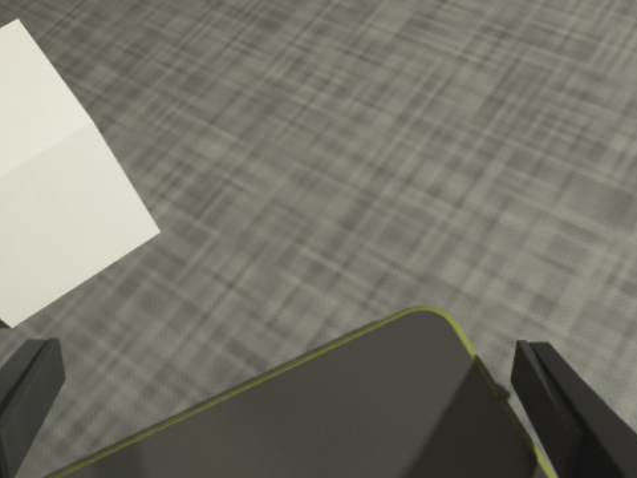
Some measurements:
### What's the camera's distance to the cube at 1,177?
I'd say 15 cm.

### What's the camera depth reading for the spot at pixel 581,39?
Its depth is about 21 cm.

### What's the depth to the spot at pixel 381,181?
19 cm.

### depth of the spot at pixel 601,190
Around 18 cm.

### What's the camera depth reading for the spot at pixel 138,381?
The depth is 17 cm.

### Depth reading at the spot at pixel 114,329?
It's 18 cm away.

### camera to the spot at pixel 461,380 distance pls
Close to 15 cm.

